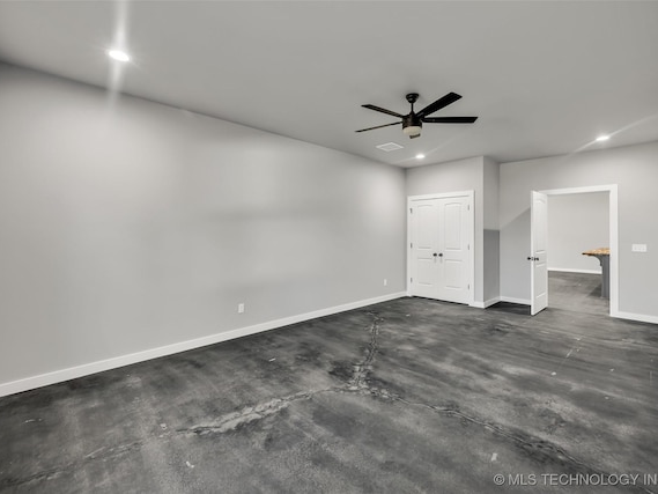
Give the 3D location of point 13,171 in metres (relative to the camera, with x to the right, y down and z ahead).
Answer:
(-2.67, -0.64, 2.83)

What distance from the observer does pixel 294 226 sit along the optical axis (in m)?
4.90

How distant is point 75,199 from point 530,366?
4.70 m

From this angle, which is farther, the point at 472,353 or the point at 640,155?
the point at 640,155

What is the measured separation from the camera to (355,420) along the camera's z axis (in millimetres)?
2364

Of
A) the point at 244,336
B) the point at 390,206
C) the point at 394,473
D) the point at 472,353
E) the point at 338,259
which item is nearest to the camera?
the point at 394,473

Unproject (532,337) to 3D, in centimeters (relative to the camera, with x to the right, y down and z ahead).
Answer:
(264, 117, 421)

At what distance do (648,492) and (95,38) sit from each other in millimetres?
4465

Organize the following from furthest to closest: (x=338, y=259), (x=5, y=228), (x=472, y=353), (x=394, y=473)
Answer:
(x=338, y=259) > (x=472, y=353) > (x=5, y=228) > (x=394, y=473)

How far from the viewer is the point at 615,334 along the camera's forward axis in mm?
4283

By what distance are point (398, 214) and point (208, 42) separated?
4.99m

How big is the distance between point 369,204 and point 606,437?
4.65 meters

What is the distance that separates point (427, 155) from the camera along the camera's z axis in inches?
228

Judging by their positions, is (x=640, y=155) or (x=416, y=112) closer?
(x=416, y=112)

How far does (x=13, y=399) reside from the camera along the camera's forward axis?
2.73 m

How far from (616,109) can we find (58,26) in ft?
17.2

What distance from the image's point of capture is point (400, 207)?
686 cm

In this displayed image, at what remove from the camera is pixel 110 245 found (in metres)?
3.29

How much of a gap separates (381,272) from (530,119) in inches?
138

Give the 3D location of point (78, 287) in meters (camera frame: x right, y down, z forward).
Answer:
(-2.33, 0.38, 3.11)

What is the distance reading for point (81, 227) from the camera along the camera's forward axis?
3134 millimetres

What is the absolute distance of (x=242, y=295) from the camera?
4.32 metres

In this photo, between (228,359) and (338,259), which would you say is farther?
(338,259)
